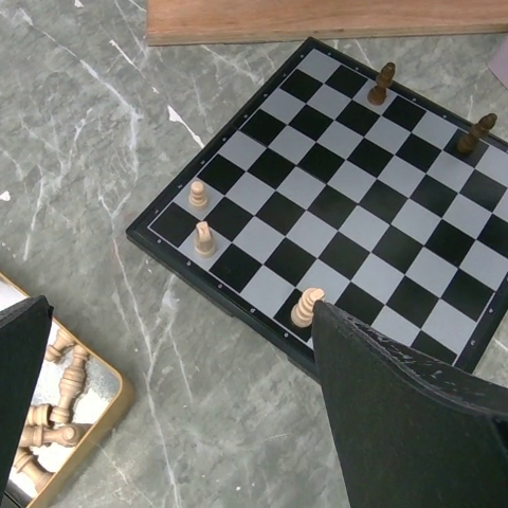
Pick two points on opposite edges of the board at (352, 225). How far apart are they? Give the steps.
Real span: about 28.0 cm
Edge pixels: (208, 143), (504, 312)
Apparent span = sqrt((504 - 208)^2 + (312 - 143)^2) = 341 px
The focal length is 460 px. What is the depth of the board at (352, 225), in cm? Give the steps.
Distance = focal length * real span / apparent span = 460 * 28.0 / 341 = 37.8 cm
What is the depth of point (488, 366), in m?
0.353
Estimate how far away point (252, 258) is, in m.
0.372
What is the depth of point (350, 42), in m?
0.483
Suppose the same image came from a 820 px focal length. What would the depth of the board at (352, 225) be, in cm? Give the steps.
Distance = focal length * real span / apparent span = 820 * 28.0 / 341 = 67.3 cm
